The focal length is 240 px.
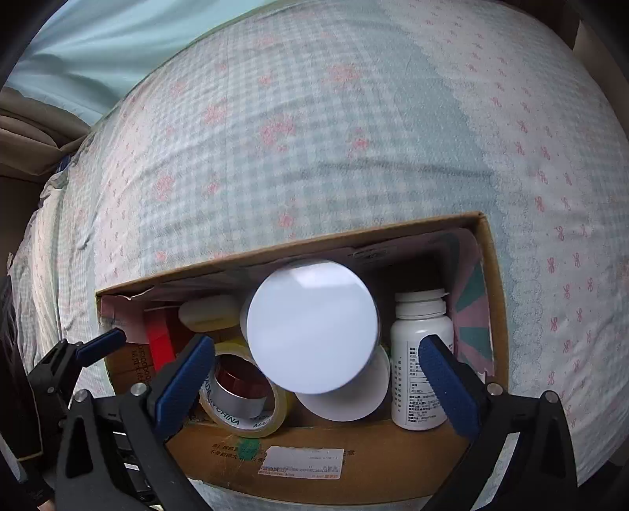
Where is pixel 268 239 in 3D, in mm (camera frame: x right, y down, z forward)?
(-44, -28, 220)

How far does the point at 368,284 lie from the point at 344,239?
92 mm

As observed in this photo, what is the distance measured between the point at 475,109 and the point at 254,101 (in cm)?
25.2

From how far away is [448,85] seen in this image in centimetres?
17.5

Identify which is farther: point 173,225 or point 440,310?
point 173,225

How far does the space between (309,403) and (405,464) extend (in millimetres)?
86

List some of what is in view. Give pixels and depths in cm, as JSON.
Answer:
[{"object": "white label", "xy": [301, 462], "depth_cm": 14.3}, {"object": "white pill bottle", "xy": [404, 367], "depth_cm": 14.8}, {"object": "larger jar", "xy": [313, 326], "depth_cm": 10.9}]

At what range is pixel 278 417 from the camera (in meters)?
0.173

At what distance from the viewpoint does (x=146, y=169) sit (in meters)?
0.279

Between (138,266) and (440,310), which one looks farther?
(138,266)

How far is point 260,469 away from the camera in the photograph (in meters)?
0.139

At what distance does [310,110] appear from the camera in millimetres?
213

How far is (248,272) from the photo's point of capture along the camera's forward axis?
5.56 inches

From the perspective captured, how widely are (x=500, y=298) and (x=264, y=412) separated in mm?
198

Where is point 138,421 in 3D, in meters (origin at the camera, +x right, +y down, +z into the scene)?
(-0.056, 0.048, 0.049)

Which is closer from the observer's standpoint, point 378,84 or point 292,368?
point 292,368

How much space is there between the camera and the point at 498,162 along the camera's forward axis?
16.5cm

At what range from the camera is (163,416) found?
6.0cm
